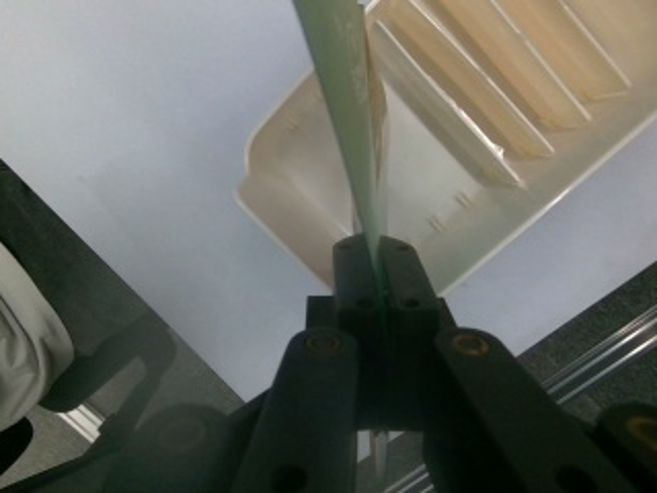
camera-to-bin at pixel (308, 212) distance (metres) = 0.326
measured depth of the surface at (345, 391) (metres) = 0.063
the bin at pixel (308, 212) distance from the surface at (563, 107) (metres) = 0.177
Distance (the surface at (269, 130), the surface at (89, 220)) (metres) = 0.173
